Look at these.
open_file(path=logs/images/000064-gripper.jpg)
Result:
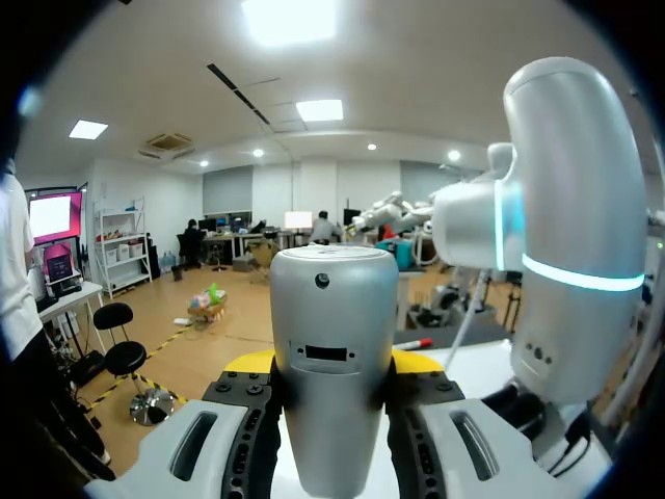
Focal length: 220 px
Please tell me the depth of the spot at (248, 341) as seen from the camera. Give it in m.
approximately 1.85 metres
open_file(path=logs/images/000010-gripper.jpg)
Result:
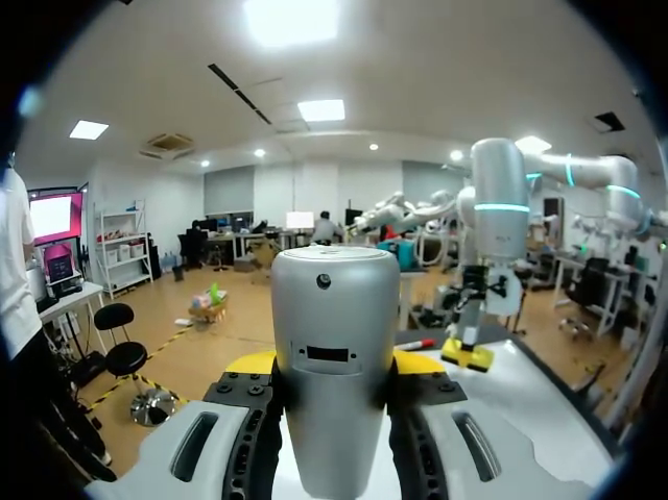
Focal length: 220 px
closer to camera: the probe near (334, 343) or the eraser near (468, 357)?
the probe
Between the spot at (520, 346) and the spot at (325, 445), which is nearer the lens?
the spot at (325, 445)
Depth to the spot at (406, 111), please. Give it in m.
approximately 2.51 metres
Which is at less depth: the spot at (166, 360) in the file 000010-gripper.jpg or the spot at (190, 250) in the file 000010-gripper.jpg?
the spot at (166, 360) in the file 000010-gripper.jpg
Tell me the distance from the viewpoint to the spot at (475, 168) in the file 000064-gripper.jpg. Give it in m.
approximately 4.31 metres
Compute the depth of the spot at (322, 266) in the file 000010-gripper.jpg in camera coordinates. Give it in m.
approximately 0.07 metres
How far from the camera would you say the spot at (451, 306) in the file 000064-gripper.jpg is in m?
approximately 1.89 metres
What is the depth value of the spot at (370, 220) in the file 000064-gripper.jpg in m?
approximately 1.50 metres
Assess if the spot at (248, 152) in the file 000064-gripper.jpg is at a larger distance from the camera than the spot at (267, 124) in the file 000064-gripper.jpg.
yes
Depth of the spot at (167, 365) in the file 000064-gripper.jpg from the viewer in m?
approximately 1.26 metres
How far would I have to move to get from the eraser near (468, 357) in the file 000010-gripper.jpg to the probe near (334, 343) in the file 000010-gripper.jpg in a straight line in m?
approximately 0.38 metres
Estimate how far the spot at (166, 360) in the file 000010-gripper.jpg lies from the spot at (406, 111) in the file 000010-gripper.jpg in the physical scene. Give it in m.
approximately 4.02 metres
